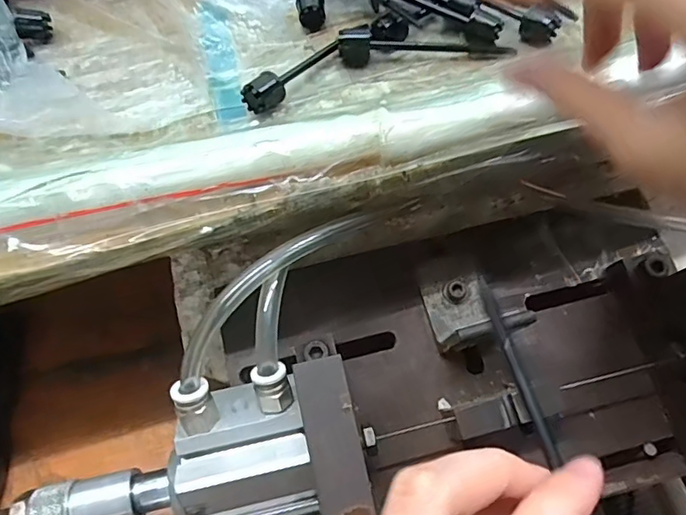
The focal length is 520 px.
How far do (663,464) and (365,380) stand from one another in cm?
15.2

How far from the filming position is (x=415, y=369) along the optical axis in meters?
0.269

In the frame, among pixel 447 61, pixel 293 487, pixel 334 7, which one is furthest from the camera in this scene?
pixel 334 7

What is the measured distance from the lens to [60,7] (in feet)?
0.998

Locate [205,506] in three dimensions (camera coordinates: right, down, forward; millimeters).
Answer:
(-52, 95, 199)

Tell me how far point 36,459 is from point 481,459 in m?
0.270

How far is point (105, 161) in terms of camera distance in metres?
0.211

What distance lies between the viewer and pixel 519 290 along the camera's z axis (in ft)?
0.932

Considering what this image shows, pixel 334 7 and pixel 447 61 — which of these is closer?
pixel 447 61

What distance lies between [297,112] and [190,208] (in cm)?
6.9

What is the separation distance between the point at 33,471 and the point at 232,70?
246mm

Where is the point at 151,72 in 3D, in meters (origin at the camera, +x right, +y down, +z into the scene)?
(-0.098, -0.095, 0.268)

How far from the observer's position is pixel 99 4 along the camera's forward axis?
12.04 inches

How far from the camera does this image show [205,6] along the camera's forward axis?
0.956 feet

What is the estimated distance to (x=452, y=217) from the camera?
1.015 feet

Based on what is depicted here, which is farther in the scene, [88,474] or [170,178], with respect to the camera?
[88,474]

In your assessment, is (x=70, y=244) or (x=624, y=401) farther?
(x=624, y=401)

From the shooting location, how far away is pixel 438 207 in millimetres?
312

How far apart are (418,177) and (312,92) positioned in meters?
0.073

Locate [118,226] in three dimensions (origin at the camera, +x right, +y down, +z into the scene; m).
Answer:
(-0.090, -0.012, 0.209)

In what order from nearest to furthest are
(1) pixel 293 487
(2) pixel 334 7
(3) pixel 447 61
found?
(1) pixel 293 487
(3) pixel 447 61
(2) pixel 334 7

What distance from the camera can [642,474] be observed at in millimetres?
257

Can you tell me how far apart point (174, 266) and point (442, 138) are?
6.83 inches
